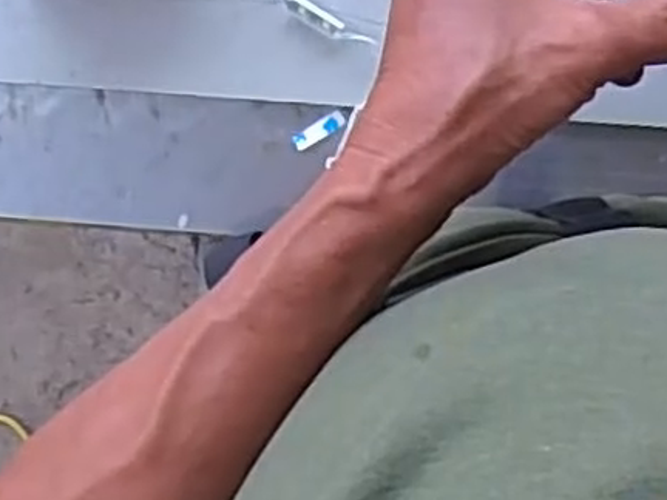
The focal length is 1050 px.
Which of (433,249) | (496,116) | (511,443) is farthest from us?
(433,249)

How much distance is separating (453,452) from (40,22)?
11.63 inches

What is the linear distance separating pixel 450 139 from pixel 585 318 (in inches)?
2.74

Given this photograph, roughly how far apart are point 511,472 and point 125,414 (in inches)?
4.92

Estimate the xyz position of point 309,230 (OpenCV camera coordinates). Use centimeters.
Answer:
(-0.7, -0.6, 32.4)

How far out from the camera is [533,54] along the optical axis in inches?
12.36

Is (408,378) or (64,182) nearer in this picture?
(408,378)

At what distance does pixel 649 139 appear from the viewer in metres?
0.470

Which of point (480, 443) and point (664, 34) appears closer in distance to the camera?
point (480, 443)

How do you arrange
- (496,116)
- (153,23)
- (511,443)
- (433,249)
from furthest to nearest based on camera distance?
(153,23), (433,249), (496,116), (511,443)

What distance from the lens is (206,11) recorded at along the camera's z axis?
1.511 ft

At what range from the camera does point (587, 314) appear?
290mm

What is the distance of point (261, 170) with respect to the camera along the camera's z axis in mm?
477

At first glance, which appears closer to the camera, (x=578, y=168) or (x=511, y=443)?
(x=511, y=443)

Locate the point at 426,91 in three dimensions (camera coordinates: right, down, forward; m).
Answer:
(0.029, -0.049, 0.323)

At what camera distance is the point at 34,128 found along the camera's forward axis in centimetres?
47.8

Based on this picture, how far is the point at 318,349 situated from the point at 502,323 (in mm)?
70

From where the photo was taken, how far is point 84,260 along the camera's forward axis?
128.1 cm

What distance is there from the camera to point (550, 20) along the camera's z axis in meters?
0.317

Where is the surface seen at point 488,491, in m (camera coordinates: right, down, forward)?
(0.038, 0.058, 0.260)

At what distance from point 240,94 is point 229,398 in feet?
0.606

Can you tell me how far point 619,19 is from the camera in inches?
12.60

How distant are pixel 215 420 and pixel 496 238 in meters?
0.129
